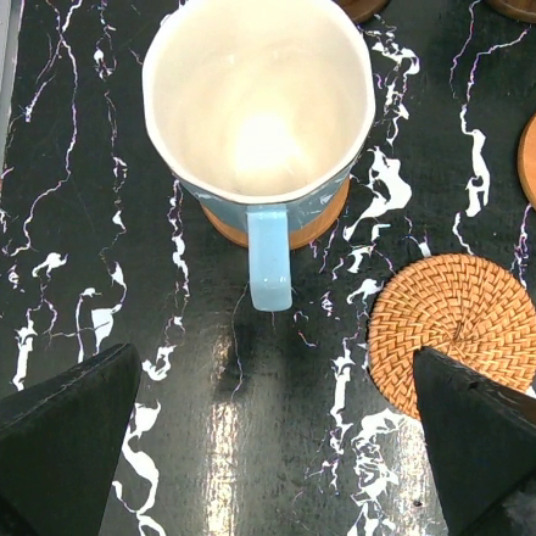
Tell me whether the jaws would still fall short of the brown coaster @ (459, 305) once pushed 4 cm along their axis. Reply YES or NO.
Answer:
YES
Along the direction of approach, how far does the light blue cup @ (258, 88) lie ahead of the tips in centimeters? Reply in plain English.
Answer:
14.6 cm from the fingertips.
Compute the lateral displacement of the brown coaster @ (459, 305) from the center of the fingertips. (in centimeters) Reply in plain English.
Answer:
It's 10.4 cm to the right.
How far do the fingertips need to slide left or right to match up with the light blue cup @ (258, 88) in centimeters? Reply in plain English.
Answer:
0.9 cm to the left to line up with the light blue cup @ (258, 88).
